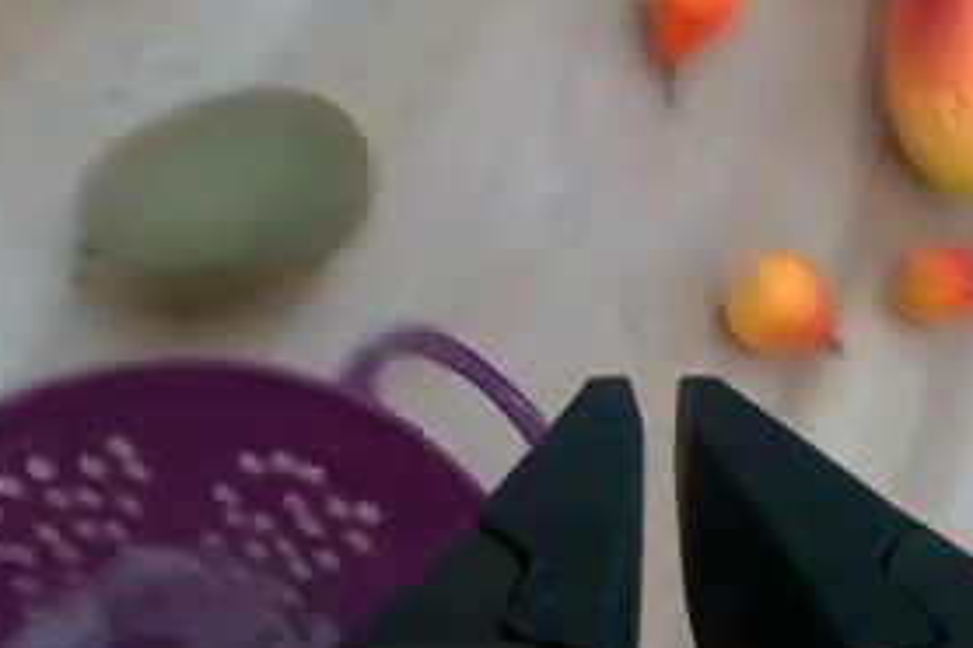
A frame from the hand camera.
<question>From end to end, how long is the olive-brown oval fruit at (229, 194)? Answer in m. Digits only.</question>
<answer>0.070</answer>
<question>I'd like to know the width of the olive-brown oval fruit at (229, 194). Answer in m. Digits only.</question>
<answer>0.047</answer>
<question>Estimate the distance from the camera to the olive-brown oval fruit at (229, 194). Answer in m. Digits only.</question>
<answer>0.259</answer>
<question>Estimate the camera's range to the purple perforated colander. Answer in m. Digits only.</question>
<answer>0.252</answer>
